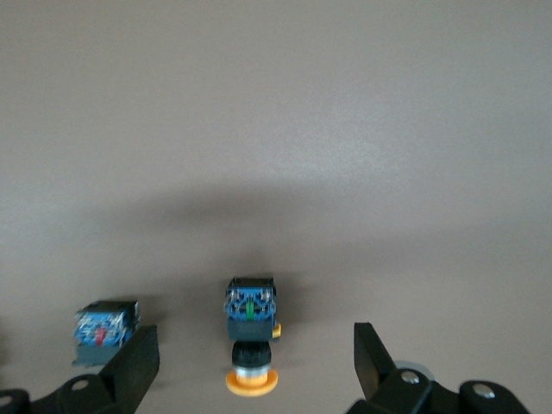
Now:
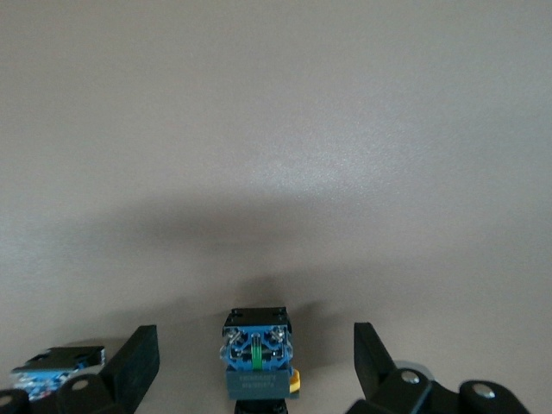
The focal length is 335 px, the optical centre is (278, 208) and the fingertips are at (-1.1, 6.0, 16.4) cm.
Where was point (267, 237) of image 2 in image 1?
[263, 222]
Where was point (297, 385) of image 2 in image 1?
[278, 332]
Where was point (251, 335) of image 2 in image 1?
[246, 295]
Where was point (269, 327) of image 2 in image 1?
[259, 290]
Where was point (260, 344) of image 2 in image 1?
[253, 302]
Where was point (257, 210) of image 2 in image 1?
[257, 198]
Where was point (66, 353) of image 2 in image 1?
[111, 304]
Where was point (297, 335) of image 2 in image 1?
[281, 299]
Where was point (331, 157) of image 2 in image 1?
[329, 153]
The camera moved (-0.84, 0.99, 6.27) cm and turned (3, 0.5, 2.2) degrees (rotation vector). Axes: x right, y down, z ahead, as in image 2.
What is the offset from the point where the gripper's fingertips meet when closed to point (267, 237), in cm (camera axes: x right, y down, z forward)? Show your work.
In image 1: (263, 222)
Lens distortion: small
Without the rotation = (263, 222) rotated by (-3, -0.5, -2.2) degrees = (261, 240)
Shift in x = 261 - 267 = -6 px, too small to triangulate
Estimated depth ~ 19.6 cm
Right of the camera = (x - centre x) * depth / focal length = (267 - 278) * 19.6 / 335 = -0.6 cm
Down from the camera = (y - centre y) * depth / focal length = (237 - 208) * 19.6 / 335 = 1.7 cm
Offset = (right, down, depth) - fingertips = (-0.6, 1.7, 19.6) - (-1.1, 6.0, 16.4) = (0.5, -4.3, 3.2) cm
Would the fingertips close on that exact spot? no
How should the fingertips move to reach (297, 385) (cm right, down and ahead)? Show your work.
In image 1: (278, 332)
Lens distortion: small
Without the rotation = (278, 332) rotated by (-3, -0.5, -2.2) degrees = (280, 352)
Shift in y = 352 - 385 = -33 px
Pixels from centre = 352 - 208 = 144 px
Depth = (focal length * move down - pixels from centre * move ahead) / shift = (335 * 0.99 - 144 * 6.27) / (-33) = (331.65 - 902.88) / (-33) = -571.23 / (-33) = 17.3 cm
Right of the camera = (x - centre x) * depth / focal length = (297 - 278) * 17.3 / 335 = 1.0 cm
Down from the camera = (y - centre y) * depth / focal length = (385 - 208) * 17.3 / 335 = 9.1 cm
Offset = (right, down, depth) - fingertips = (1.0, 9.1, 17.3) - (-1.1, 6.0, 16.4) = (2.1, 3.1, 0.9) cm
Would the fingertips close on that exact spot? no
